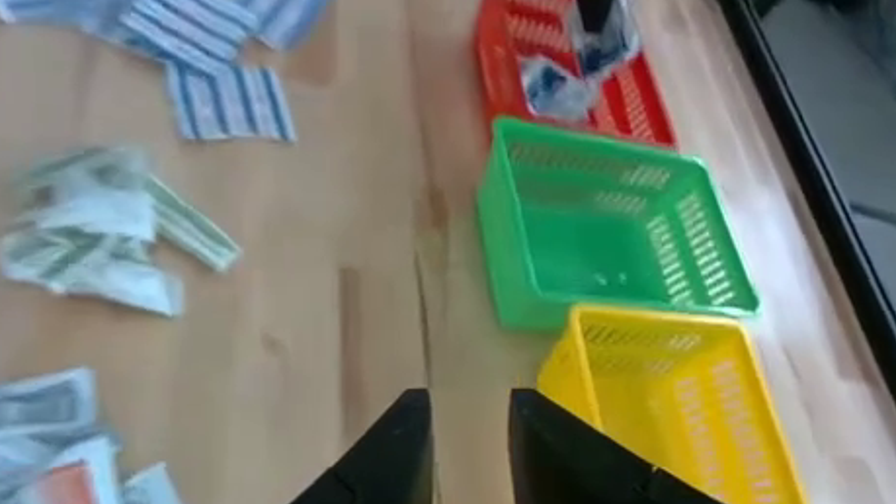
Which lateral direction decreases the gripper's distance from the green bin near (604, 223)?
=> Right
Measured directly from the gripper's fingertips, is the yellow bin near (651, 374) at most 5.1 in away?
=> No
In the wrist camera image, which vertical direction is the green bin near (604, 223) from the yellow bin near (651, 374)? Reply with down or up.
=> Up
